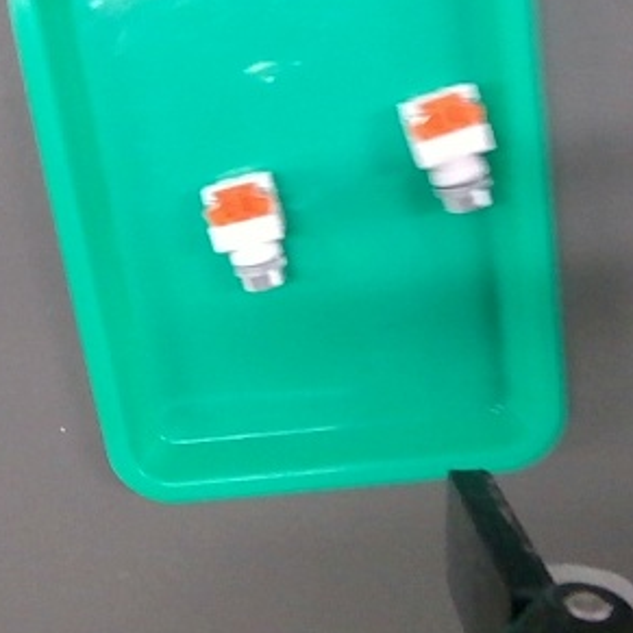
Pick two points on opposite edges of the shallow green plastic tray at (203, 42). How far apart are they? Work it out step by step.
Actual size ≈ 26.6 cm
Edge pixels: (55, 214), (547, 156)
Apparent size = √((547 − 55)² + (214 − 156)²) = 495 px
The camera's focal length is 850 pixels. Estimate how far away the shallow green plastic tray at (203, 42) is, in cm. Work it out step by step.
Depth = focal length × actual size / apparent size = 850 × 26.6 / 495 = 45.7 cm
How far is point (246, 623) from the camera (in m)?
0.554
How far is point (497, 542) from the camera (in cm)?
12.3
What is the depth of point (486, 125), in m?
0.460
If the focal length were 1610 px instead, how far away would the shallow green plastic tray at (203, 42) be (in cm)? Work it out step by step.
Depth = focal length × actual size / apparent size = 1610 × 26.6 / 495 = 86.5 cm
